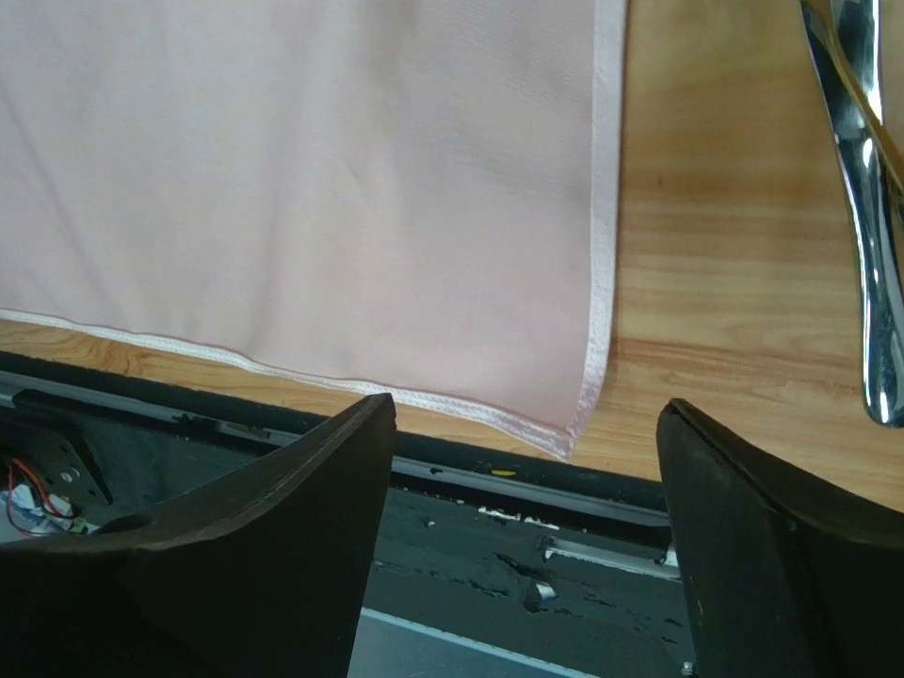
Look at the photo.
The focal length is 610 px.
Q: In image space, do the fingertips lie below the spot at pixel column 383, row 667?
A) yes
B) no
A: B
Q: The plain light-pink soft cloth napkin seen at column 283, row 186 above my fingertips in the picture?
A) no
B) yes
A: B
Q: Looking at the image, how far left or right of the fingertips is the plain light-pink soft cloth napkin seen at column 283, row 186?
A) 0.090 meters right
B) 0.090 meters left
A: B
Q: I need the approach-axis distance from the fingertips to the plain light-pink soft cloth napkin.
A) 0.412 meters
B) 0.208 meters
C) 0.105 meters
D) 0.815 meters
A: C
